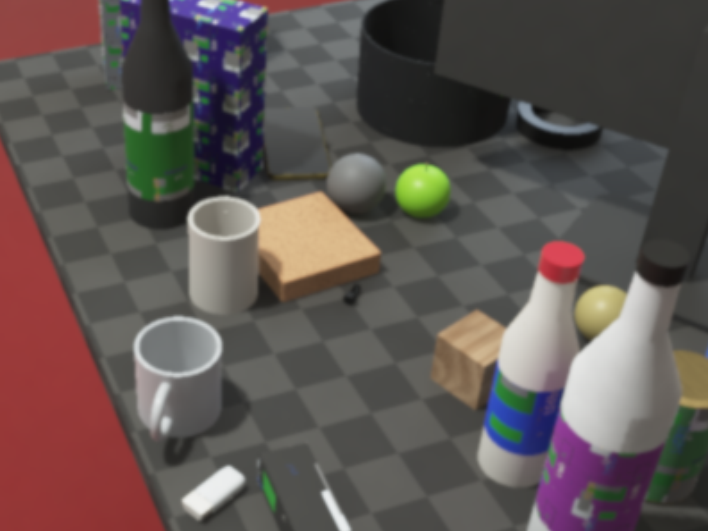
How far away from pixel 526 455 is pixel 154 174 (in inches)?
19.57

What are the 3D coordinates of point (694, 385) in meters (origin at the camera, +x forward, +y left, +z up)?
(0.954, -0.266, -0.095)

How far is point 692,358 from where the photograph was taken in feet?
3.213

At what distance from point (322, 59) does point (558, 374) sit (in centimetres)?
79.3

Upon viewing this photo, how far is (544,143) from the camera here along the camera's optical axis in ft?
4.776

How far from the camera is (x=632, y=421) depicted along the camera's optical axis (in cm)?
82.9

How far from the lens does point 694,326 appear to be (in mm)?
1201

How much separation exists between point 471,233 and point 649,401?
50.0 cm

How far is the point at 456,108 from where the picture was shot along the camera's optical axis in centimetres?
140.5

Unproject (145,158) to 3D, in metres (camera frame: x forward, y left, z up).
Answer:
(1.206, 0.223, 0.116)

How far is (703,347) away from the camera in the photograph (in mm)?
1180

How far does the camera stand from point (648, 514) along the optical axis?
3.295 ft

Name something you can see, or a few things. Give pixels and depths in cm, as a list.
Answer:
- bottle (612,428): 83.7 cm
- plug (213,492): 95.7 cm
- ball (599,310): 113.7 cm

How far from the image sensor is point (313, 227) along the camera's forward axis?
4.074ft
